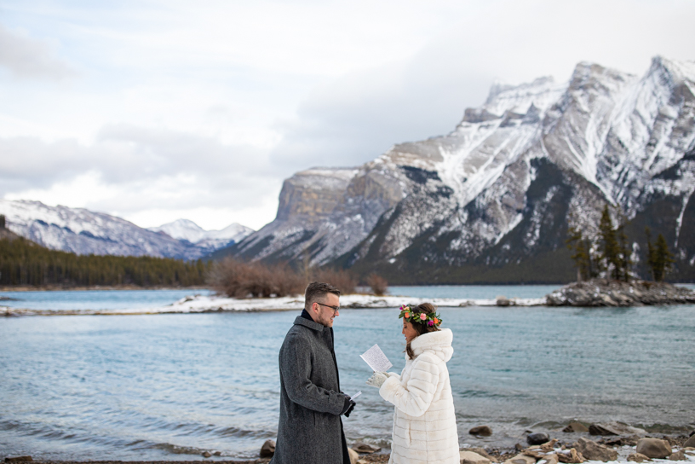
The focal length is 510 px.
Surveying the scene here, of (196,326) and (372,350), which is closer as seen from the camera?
(372,350)

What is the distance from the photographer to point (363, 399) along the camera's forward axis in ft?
49.2

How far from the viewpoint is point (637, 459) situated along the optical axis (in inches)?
330

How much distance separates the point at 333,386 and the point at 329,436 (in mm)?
436

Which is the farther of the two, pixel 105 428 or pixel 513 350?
pixel 513 350

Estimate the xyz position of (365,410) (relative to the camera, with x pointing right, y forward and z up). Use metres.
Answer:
(0.49, 13.77, -4.83)

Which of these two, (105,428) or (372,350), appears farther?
(105,428)

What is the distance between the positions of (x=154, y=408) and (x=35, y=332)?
98.9 ft

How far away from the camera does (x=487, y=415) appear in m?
13.0

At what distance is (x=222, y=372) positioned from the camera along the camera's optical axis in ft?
65.9

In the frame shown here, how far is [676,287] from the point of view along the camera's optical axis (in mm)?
69039

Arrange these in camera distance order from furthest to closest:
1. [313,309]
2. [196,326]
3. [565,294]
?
[565,294], [196,326], [313,309]

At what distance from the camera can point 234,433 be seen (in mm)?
11497

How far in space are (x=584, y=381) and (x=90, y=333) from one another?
1335 inches

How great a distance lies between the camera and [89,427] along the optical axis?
12.1m

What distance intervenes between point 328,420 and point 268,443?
244 inches

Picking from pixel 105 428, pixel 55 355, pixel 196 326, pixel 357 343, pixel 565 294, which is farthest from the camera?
pixel 565 294

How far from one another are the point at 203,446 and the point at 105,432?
284cm

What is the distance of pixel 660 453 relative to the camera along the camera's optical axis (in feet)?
27.8

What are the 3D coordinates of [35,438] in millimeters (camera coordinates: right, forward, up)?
(-6838, 11175, -4532)

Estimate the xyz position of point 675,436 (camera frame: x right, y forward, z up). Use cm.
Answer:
(691, 1070, -430)

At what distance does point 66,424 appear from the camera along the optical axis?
12.4 metres

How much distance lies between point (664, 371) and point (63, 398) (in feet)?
68.1
